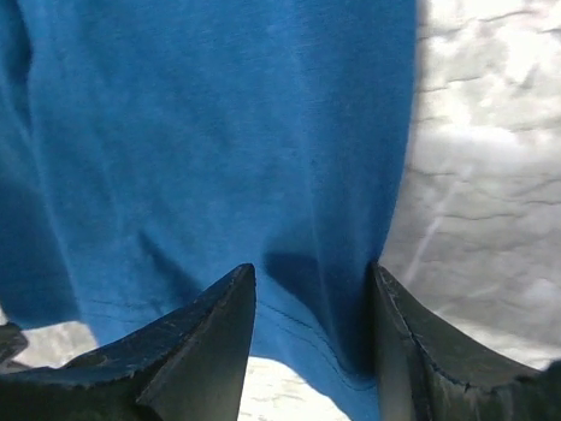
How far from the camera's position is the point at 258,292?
16.1 cm

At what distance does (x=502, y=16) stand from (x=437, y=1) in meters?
0.014

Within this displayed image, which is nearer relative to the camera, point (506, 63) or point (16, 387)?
point (16, 387)

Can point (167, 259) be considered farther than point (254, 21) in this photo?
Yes

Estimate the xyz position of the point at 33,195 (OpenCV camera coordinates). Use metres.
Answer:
(-0.099, -0.006, 0.199)

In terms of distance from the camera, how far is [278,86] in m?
0.122

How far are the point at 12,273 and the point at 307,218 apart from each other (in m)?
0.149

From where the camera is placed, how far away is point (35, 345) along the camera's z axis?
0.907 feet

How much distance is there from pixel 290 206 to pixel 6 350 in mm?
150

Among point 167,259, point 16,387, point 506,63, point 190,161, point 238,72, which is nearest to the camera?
point 16,387

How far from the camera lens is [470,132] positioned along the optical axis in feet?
0.371

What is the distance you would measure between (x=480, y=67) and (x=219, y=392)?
94 mm

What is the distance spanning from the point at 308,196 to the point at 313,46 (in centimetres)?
4.1

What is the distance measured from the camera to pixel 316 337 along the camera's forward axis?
0.510ft

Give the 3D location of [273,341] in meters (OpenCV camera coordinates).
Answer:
(-0.002, 0.047, 0.172)

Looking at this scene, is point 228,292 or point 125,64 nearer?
point 228,292

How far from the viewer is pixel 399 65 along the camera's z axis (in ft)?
0.359

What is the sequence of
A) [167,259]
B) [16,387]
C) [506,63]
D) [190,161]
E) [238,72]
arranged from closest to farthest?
[16,387] < [506,63] < [238,72] < [190,161] < [167,259]

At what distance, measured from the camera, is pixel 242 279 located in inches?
5.25

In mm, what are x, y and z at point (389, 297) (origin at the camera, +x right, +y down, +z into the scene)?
(26, 21, 111)

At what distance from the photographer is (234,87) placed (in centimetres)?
13.0

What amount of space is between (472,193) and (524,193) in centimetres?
1.3

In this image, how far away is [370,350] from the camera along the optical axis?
147 millimetres
